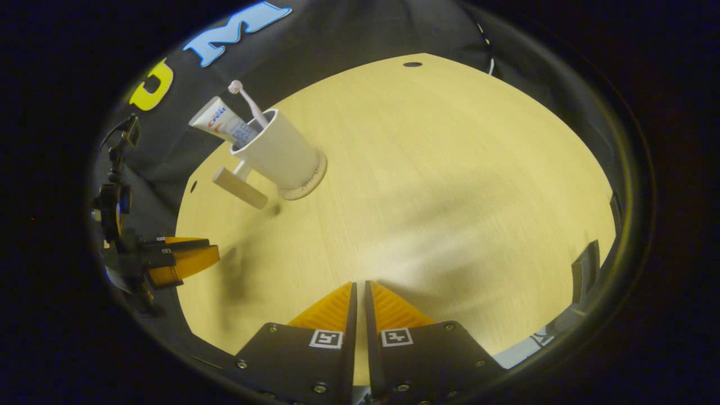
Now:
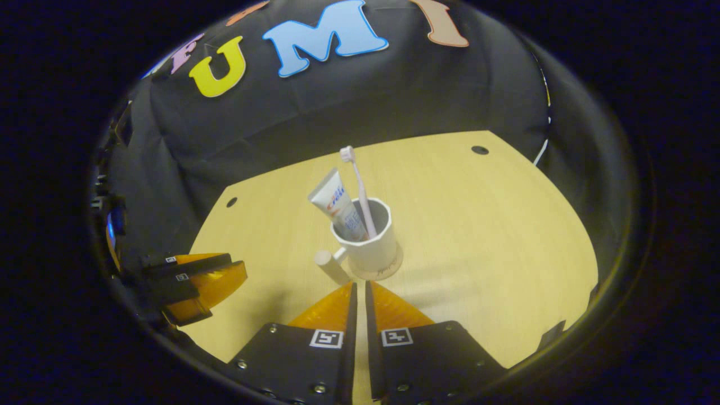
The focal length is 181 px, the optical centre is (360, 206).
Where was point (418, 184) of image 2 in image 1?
[344, 106]
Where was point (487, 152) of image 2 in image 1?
[421, 64]
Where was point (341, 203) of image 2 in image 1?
[222, 119]
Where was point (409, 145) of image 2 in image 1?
[338, 80]
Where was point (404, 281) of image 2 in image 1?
[333, 195]
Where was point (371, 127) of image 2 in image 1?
[296, 75]
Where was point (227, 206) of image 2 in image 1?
[191, 191]
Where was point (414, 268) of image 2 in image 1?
[342, 178]
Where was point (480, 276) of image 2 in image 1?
[426, 173]
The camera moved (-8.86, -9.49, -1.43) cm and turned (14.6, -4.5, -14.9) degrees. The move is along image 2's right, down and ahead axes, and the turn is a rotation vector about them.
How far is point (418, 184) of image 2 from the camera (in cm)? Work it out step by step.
In image 1: (344, 106)
Lens distortion: too large to triangulate
Depth by eye ≈ 40.5 cm
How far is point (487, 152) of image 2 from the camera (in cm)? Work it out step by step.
In image 1: (421, 64)
Lens distortion: too large to triangulate
Depth by eye ≈ 43.0 cm
